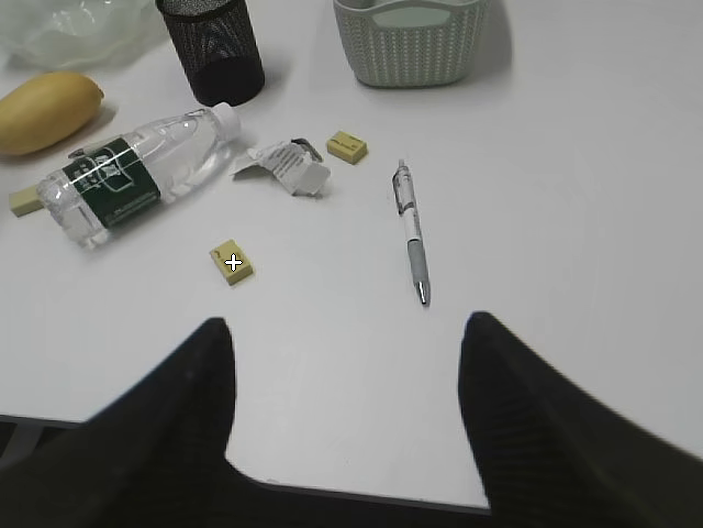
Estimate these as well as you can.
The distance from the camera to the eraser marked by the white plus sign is 41.8 centimetres.
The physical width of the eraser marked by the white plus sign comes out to 2.2 centimetres.
